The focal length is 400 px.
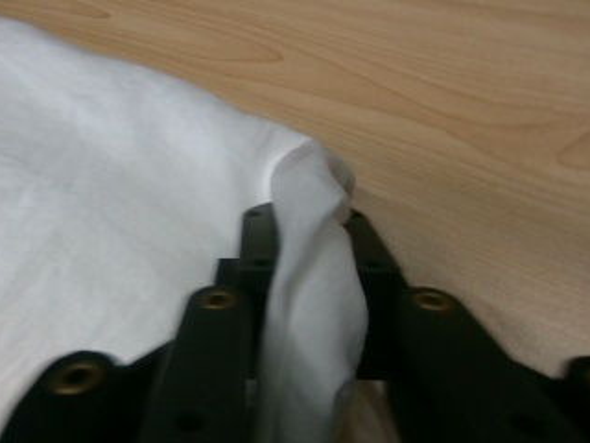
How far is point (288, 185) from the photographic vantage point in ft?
0.316

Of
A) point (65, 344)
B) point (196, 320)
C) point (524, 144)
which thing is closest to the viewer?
point (196, 320)

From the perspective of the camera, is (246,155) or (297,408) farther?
(246,155)

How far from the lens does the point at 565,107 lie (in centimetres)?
13.0

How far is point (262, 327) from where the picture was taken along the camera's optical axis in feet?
0.236

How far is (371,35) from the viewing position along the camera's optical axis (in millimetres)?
155

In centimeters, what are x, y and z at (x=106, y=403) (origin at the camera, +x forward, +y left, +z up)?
(5.3, 2.6, -2.5)

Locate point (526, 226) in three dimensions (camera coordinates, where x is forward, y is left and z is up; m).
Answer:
(0.113, -0.062, -0.001)

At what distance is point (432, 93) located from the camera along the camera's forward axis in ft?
0.455

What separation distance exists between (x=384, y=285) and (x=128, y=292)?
6.1 centimetres

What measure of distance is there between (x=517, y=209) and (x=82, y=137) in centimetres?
13.8

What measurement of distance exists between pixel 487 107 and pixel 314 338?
10.3 centimetres

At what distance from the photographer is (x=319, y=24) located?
6.39 inches

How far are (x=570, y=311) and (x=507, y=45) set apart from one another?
94 millimetres

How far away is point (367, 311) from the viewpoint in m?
0.076

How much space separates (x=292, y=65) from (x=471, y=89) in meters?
0.063

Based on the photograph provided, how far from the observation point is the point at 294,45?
158 millimetres

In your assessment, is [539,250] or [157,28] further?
[157,28]

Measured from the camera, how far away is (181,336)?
61 mm

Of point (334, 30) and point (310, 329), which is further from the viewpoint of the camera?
point (334, 30)

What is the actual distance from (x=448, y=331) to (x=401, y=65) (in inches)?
4.31

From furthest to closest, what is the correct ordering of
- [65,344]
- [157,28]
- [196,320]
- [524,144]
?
[157,28] → [524,144] → [65,344] → [196,320]

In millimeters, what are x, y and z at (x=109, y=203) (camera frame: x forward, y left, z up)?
(112, 54, 5)
